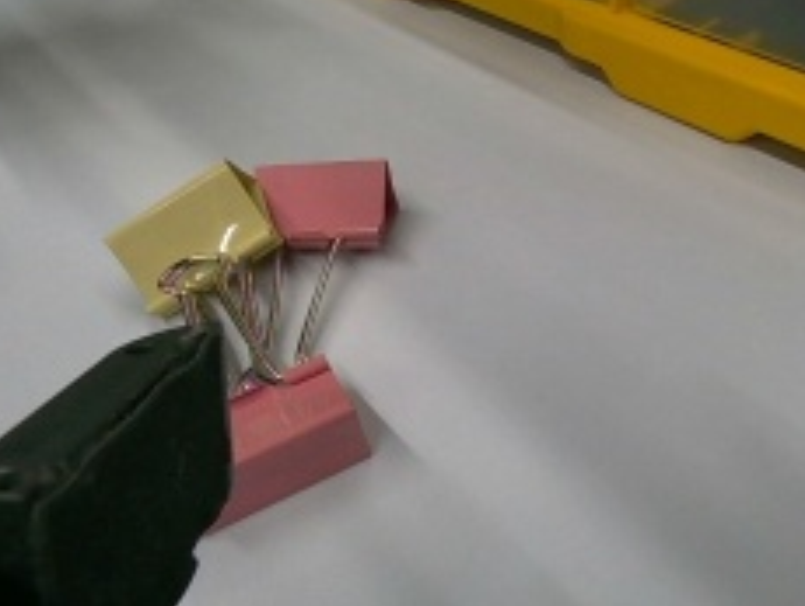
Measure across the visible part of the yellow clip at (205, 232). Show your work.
Real size ≈ 4.3 cm
Edges: (131, 280), (261, 197)
Apparent size = √((261 - 131)² + (280 - 197)²) = 154 px
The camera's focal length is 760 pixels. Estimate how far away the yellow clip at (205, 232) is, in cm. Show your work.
Distance from the camera = focal length × real size / apparent size = 760 × 4.3 / 154 = 21.2 cm
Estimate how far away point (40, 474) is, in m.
0.059
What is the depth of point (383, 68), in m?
0.308
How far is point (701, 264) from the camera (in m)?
0.211
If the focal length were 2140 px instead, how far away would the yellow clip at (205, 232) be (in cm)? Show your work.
Distance from the camera = focal length × real size / apparent size = 2140 × 4.3 / 154 = 59.8 cm
